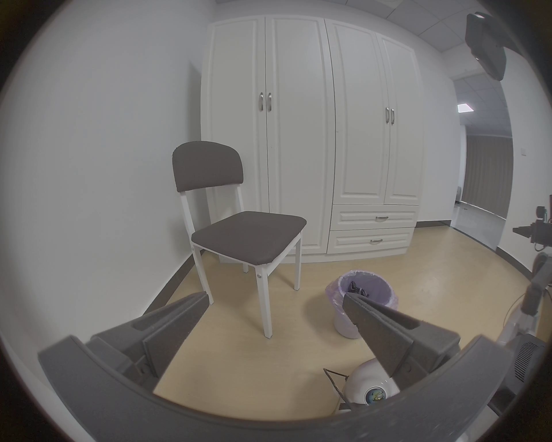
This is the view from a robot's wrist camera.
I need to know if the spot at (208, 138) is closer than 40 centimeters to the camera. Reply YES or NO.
NO

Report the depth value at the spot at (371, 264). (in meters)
0.989

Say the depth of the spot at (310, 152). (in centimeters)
79.8

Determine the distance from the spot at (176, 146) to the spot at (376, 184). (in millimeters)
1343

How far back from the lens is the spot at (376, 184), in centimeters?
85.4

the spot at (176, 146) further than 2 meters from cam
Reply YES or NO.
NO

